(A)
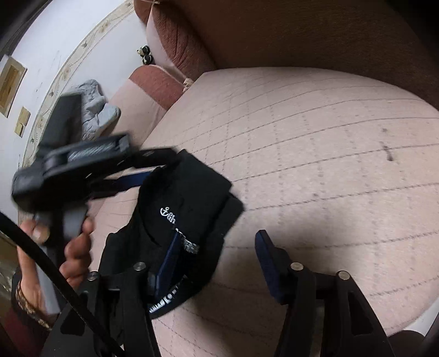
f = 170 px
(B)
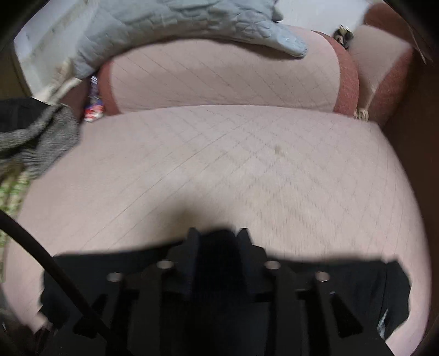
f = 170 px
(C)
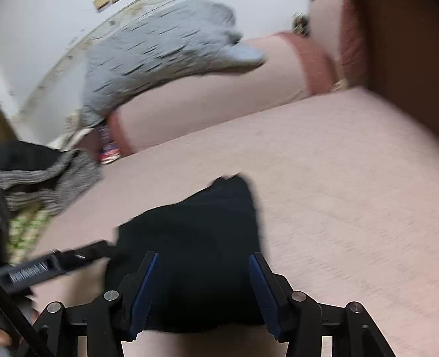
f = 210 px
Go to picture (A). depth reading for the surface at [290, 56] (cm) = 23
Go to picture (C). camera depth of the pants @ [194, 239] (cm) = 21
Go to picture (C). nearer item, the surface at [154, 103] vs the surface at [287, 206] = surface at [287, 206]
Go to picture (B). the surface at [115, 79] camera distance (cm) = 34
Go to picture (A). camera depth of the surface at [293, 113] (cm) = 19
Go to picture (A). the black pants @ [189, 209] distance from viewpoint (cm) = 16
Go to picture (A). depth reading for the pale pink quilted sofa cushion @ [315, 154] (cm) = 15
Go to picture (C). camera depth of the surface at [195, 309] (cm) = 16
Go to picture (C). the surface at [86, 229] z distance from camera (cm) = 39
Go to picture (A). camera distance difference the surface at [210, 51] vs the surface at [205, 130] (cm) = 16
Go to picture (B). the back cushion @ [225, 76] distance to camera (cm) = 33
